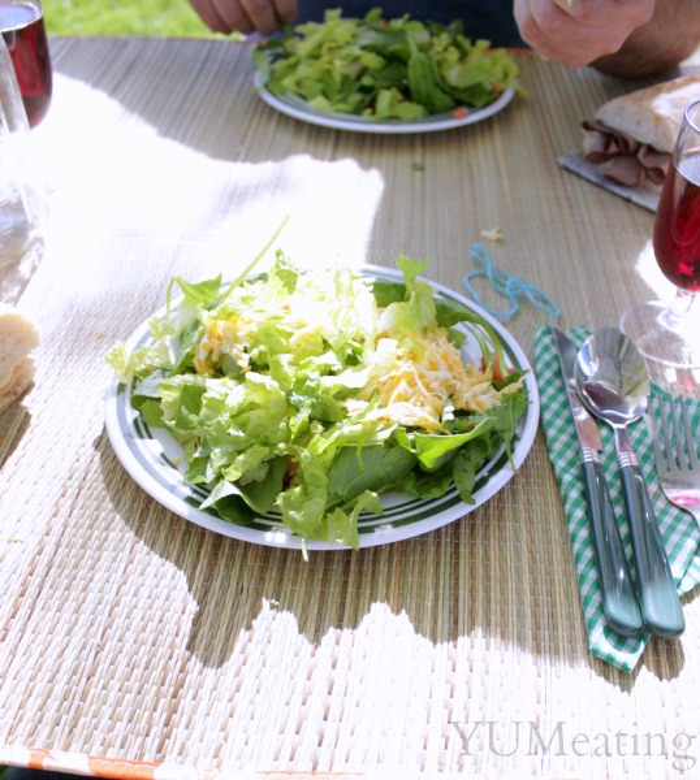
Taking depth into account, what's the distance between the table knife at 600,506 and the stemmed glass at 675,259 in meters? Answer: 0.195 m.
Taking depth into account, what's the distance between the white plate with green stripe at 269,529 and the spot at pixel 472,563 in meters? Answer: 0.106 m.
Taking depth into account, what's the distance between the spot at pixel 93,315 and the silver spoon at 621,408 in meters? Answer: 0.340 m.
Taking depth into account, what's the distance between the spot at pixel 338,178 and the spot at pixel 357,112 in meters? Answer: 0.086 m.
